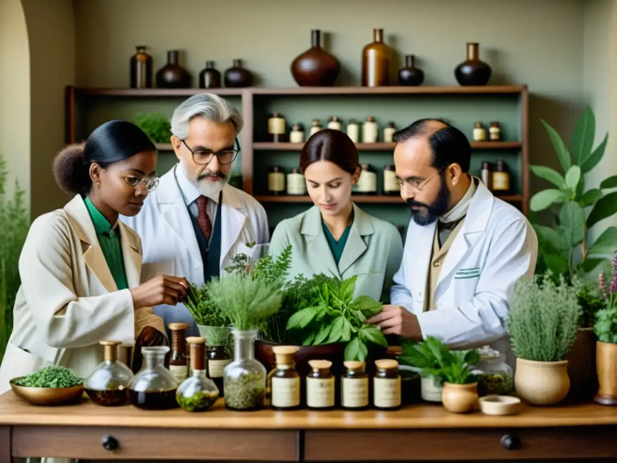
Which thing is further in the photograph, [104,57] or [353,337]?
[104,57]

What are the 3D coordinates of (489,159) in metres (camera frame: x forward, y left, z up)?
(5.65, -1.28, 0.51)

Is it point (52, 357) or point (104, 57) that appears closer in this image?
point (52, 357)

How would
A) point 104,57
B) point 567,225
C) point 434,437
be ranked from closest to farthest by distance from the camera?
1. point 434,437
2. point 567,225
3. point 104,57

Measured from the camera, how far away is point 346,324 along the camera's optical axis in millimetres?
2061

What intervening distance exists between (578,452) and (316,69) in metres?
3.95

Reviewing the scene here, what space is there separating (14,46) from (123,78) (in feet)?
3.47

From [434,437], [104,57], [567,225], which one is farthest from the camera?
[104,57]

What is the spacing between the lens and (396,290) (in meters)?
2.77

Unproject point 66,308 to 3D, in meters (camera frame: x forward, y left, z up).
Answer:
(2.19, 0.66, -0.21)

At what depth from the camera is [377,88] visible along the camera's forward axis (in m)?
5.43

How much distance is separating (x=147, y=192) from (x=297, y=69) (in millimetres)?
3161

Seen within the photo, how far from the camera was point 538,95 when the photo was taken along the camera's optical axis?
5.74 metres

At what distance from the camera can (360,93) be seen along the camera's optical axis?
17.9 feet

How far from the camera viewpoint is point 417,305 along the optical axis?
268cm

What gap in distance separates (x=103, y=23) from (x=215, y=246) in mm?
3317

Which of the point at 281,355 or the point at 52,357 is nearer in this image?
the point at 281,355

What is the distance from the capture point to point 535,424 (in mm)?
1883

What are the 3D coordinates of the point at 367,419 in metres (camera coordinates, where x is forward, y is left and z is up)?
(1.89, -0.14, -0.44)

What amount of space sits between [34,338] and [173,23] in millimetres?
3953

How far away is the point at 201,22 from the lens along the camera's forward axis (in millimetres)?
5809

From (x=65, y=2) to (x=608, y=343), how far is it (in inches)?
187

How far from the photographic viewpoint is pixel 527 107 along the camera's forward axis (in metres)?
5.38
